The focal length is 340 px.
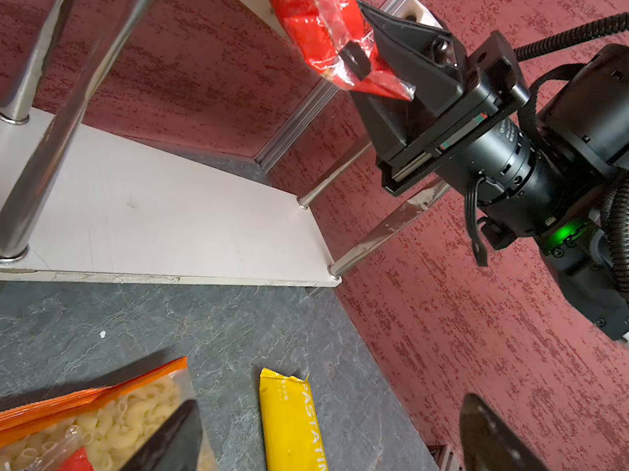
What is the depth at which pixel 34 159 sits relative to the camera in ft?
0.786

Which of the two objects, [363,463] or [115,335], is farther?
[363,463]

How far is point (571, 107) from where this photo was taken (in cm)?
20.9

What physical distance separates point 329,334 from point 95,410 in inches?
15.85

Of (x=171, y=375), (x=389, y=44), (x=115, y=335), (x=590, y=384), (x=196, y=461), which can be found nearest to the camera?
(x=196, y=461)

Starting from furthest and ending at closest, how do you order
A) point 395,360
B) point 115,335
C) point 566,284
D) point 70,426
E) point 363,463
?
point 395,360, point 363,463, point 115,335, point 70,426, point 566,284

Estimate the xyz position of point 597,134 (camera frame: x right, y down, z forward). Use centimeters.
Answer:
(17.6, -5.9, 20.0)

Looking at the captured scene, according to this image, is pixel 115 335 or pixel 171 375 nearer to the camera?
pixel 171 375

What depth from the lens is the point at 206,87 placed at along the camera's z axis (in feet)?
1.947

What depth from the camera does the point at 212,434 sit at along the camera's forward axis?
392 mm

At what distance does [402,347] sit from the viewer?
735 millimetres

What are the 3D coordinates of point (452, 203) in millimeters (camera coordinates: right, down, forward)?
(275, -61, 659)

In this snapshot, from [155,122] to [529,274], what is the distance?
711 millimetres

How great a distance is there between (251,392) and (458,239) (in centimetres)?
45.9

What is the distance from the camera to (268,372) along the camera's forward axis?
466mm

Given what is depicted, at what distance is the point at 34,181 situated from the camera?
0.807ft

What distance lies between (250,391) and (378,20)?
16.64 inches

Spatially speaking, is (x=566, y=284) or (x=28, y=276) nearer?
(x=566, y=284)

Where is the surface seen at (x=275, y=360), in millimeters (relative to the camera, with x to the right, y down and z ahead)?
(-57, 173, 517)

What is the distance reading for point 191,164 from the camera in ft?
1.733

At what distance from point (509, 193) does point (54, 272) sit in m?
0.373

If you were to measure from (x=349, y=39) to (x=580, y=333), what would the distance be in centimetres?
65.2

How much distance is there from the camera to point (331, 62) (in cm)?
16.0
